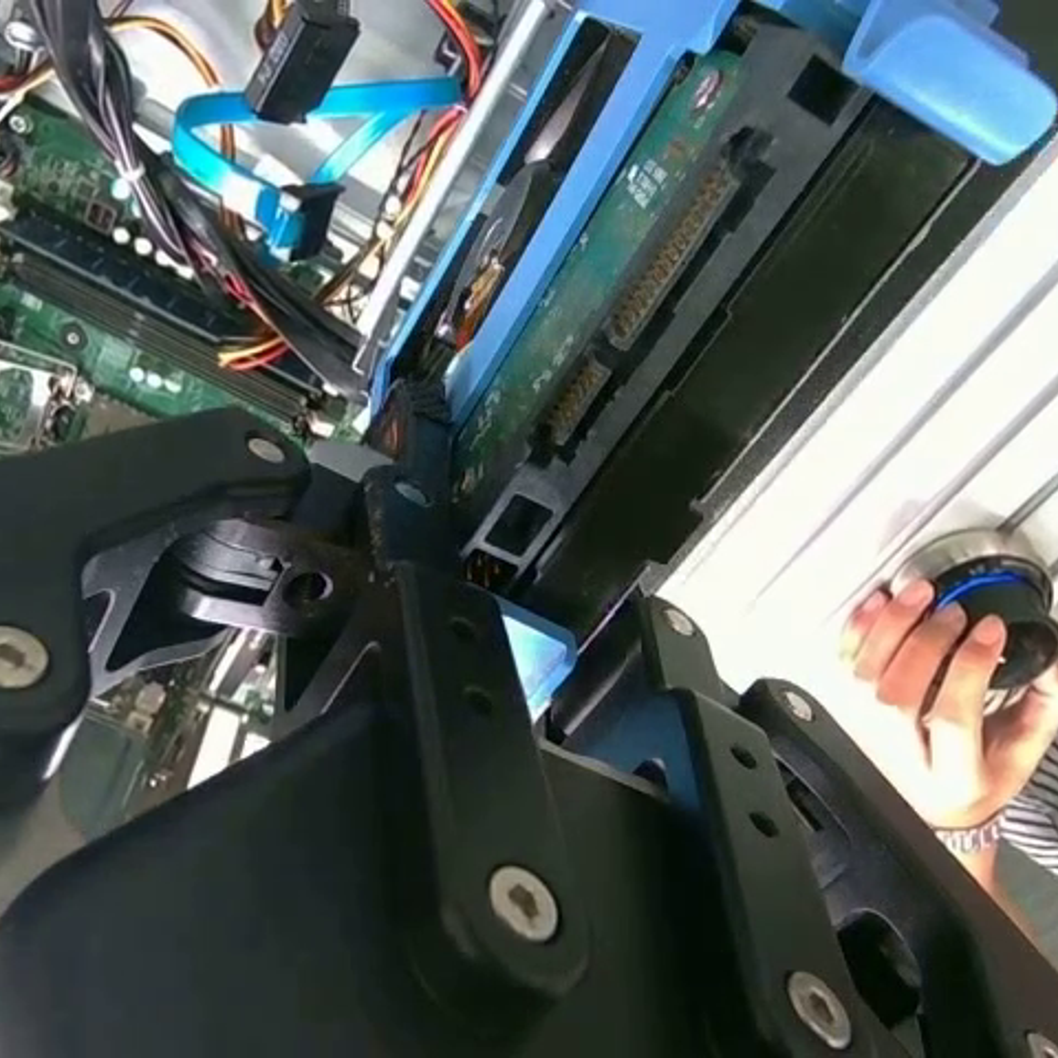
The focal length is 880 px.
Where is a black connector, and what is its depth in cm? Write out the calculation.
Location: (298, 67)
Endpoints: (272, 42), (336, 76)
Apparent span = sqrt((336 - 272)^2 + (76 - 42)^2) = 72 px
True span ≈ 1.5 cm
Depth = focal length * true span / apparent span = 880 * 1.5 / 72 = 18.3 cm
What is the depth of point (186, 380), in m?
0.38
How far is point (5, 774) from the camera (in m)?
0.06
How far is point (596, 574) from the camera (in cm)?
12.5
